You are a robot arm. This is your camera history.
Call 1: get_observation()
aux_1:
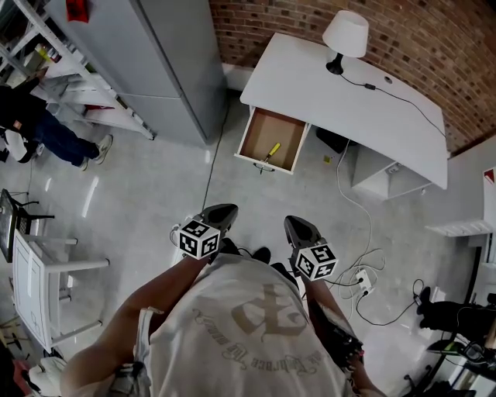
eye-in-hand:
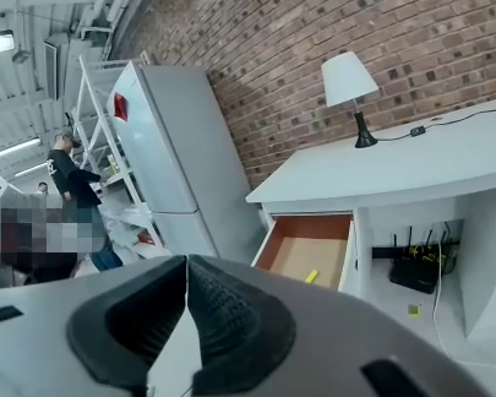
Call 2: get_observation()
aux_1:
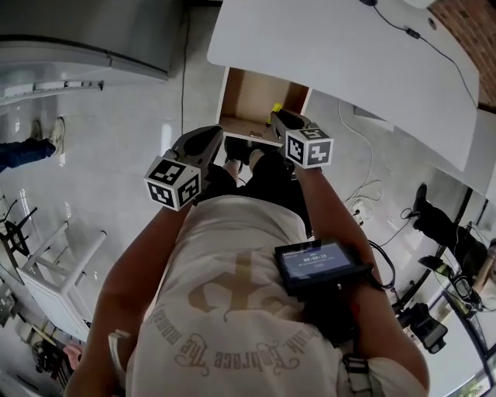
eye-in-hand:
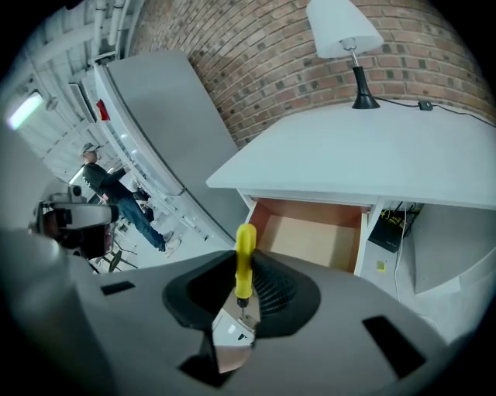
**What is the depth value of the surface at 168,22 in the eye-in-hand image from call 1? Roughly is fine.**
The surface at 168,22 in the eye-in-hand image from call 1 sits about 101 cm away.

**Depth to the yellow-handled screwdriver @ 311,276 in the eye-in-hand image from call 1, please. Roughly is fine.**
The yellow-handled screwdriver @ 311,276 in the eye-in-hand image from call 1 sits about 63 cm away.

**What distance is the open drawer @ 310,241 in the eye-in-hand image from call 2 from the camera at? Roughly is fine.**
It's 31 cm away.

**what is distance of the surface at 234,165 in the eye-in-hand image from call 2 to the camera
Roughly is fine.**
30 cm or so.

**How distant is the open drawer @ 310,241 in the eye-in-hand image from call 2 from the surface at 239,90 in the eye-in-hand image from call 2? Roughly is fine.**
The distance is about 87 cm.

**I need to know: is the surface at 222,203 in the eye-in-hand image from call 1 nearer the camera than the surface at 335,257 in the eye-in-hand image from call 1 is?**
no

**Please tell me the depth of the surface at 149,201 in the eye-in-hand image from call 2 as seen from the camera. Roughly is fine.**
It's roughly 232 cm from the lens.

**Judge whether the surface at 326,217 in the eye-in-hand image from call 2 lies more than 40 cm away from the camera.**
no

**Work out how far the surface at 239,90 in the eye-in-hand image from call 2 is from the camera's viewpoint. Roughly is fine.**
Roughly 59 cm.

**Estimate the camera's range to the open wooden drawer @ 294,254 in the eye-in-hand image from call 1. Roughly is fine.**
Close to 74 cm.

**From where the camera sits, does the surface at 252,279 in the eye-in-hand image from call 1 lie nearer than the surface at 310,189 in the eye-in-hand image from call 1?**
yes

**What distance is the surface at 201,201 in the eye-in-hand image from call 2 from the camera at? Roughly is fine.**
Roughly 65 cm.

